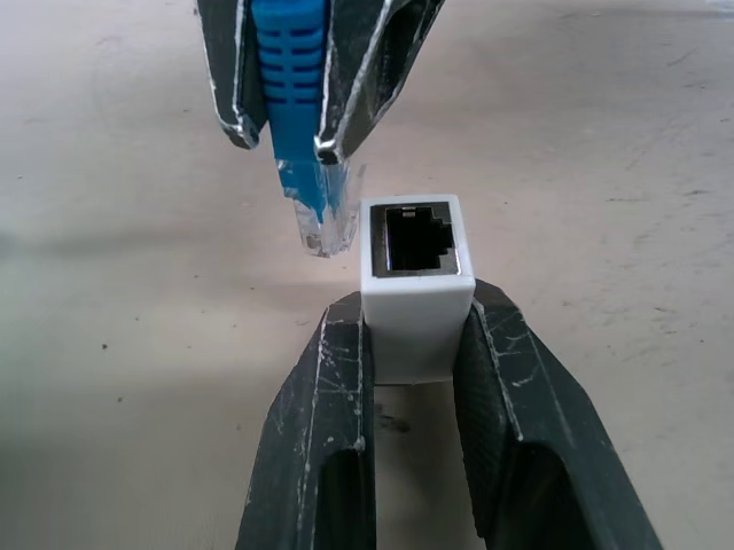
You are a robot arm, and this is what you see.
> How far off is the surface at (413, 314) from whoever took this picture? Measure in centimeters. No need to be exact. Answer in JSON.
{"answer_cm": 8}
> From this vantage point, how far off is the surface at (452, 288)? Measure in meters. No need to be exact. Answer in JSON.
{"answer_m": 0.07}
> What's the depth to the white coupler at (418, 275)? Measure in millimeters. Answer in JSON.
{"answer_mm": 74}
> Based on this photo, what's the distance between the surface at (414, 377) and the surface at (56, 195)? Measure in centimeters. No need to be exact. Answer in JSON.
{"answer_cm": 11}
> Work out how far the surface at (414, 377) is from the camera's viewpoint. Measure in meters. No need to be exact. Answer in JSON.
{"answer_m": 0.09}
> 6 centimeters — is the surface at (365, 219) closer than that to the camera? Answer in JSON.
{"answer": false}
